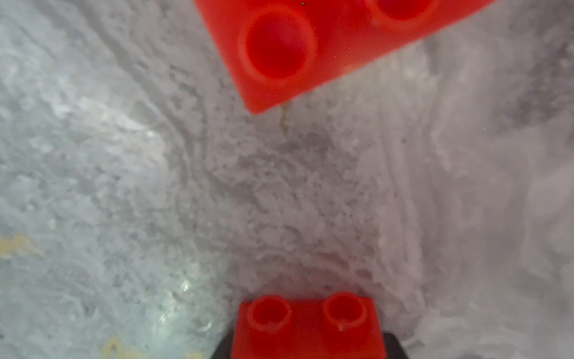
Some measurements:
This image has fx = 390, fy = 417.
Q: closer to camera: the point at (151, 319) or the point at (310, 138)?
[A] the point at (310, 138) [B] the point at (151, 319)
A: [A] the point at (310, 138)
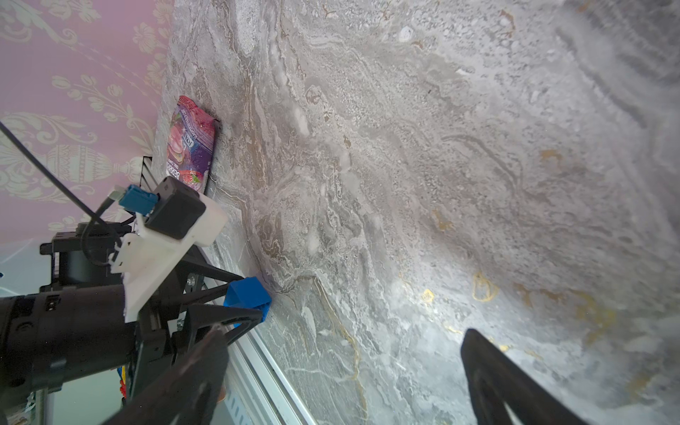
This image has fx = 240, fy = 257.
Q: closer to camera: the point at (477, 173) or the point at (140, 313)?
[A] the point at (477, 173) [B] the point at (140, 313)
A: [A] the point at (477, 173)
